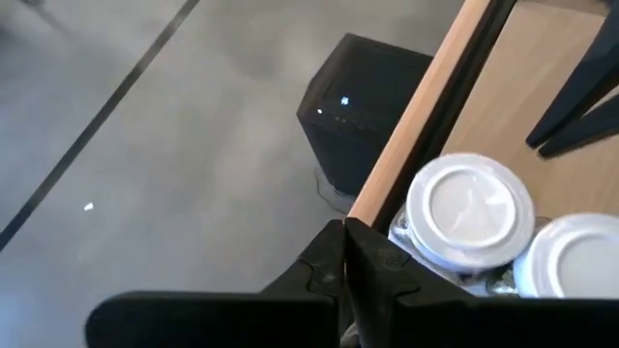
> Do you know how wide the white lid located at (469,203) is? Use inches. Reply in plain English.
It measures about 1.7 inches.
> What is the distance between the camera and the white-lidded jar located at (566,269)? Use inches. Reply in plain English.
The camera is 4.0 inches from the white-lidded jar located at (566,269).
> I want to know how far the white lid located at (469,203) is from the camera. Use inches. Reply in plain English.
It's 4.5 inches away.
